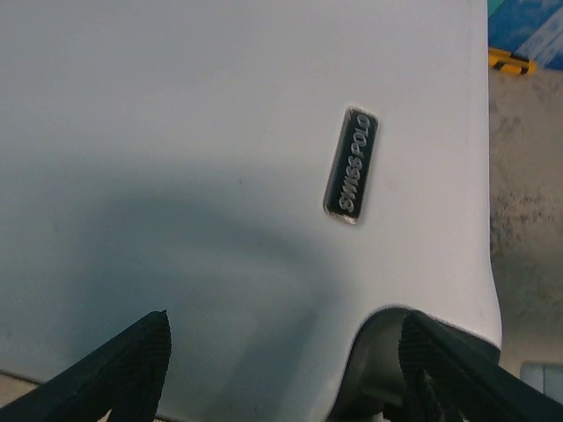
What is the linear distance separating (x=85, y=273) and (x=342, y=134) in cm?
10.7

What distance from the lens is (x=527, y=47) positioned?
56.9 cm

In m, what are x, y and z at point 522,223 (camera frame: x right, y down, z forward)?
(0.312, 0.016, 0.444)

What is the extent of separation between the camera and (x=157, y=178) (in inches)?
4.57

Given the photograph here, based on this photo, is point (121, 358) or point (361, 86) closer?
point (121, 358)

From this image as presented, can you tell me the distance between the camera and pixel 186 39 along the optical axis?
14.1cm

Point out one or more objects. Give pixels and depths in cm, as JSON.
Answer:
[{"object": "small dark badge", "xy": [352, 163], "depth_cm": 13.9}]

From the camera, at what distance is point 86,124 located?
11.6 centimetres

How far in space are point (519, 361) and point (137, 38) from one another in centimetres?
45.3

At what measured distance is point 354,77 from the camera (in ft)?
0.52

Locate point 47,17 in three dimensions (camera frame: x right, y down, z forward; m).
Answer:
(-0.089, -0.073, 0.128)

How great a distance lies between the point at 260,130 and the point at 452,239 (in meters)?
0.09

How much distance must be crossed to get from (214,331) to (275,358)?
0.068ft

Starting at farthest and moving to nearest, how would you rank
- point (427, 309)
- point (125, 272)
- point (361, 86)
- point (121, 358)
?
point (361, 86) > point (427, 309) > point (125, 272) > point (121, 358)

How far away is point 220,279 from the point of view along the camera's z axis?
0.11 meters

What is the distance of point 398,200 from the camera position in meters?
0.14

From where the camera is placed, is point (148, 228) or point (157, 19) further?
point (157, 19)

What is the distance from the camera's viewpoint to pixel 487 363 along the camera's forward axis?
0.07m
